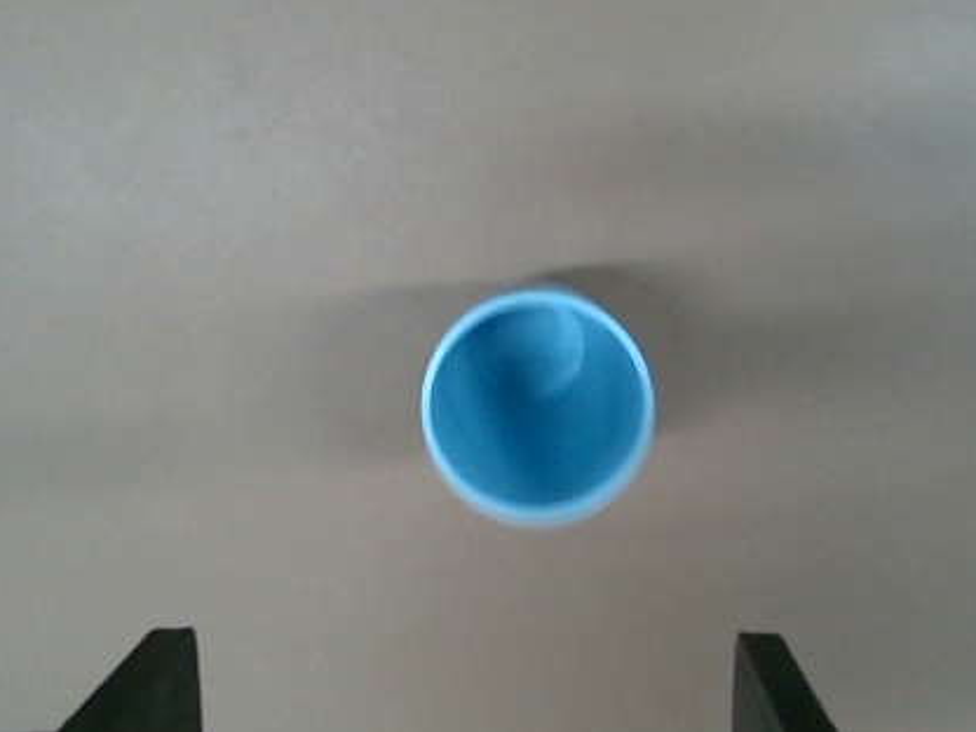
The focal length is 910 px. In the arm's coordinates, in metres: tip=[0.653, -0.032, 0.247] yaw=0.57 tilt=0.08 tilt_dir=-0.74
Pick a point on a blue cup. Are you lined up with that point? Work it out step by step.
Blue cup: pixel (540, 404)
Spot straight below the gripper: (489, 398)
Offset right in the image ≈ 0.022 m
Offset up in the image ≈ -0.003 m
Image right, in the arm's axes = (cos(yaw), sin(yaw)) = (cos(0.57), sin(0.57)) = (0.842, 0.540)
Image up, in the arm's axes = (-sin(yaw), cos(yaw)) = (-0.540, 0.842)
Move = offset right · image right + offset up · image up = 0.022 · (0.842, 0.540) + (-0.003) · (-0.540, 0.842) = (0.020, 0.009) m
New position = tip + move = (0.653, -0.032) + (0.020, 0.009) = (0.673, -0.023) m
Length of the move = √(0.020² + 0.009²) = 0.022 m
Lined up (within 0.02 m)? 0.022 ≥ 0.02, so no
